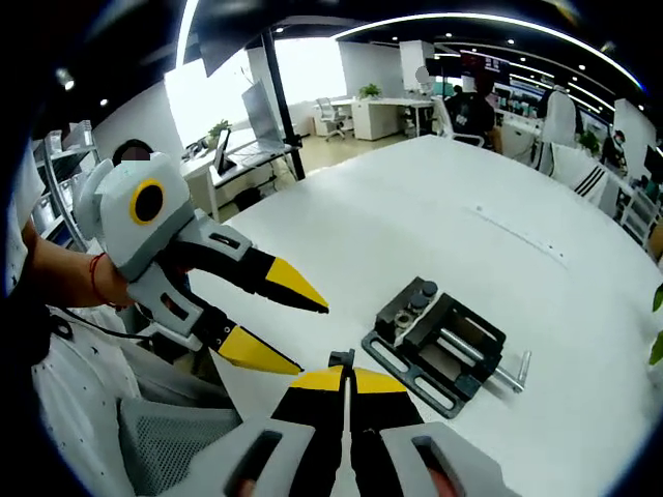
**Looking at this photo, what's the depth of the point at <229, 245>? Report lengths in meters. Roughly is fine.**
0.14 meters

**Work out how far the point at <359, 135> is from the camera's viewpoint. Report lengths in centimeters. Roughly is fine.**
340 centimeters

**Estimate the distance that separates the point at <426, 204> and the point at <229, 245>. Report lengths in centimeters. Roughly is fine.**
44 centimeters

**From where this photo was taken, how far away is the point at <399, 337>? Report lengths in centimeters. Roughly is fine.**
22 centimeters

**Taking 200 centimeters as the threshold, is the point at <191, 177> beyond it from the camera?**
no

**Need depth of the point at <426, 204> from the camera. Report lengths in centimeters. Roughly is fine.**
46 centimeters

